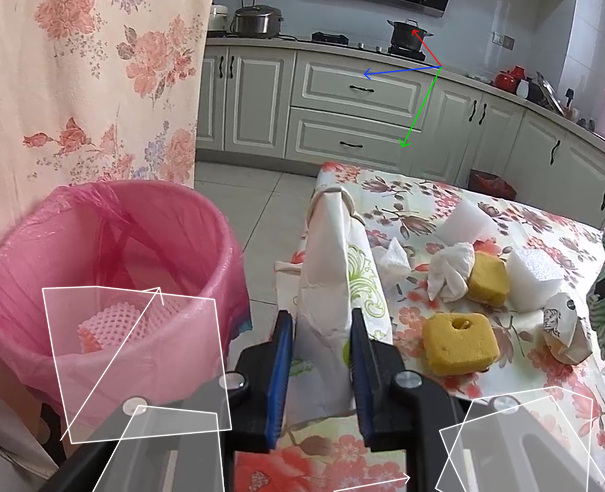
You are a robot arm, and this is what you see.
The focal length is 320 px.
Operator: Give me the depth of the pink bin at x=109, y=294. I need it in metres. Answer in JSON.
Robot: {"value_m": 0.368}
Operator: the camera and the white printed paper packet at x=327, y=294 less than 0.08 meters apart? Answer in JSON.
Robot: {"value": false}
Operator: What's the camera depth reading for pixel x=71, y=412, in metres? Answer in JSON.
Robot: {"value_m": 0.166}
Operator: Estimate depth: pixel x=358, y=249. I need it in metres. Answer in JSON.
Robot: {"value_m": 0.152}
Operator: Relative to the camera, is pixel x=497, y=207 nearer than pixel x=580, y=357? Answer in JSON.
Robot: {"value": false}
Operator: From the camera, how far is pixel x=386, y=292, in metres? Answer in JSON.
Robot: {"value_m": 0.330}
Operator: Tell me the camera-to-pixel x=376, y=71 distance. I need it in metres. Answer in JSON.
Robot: {"value_m": 1.465}
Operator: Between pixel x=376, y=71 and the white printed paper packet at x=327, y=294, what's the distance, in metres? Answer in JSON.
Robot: {"value_m": 1.678}
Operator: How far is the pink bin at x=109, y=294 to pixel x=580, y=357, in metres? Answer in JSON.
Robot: {"value_m": 0.576}
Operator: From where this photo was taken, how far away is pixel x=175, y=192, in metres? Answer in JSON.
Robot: {"value_m": 0.314}
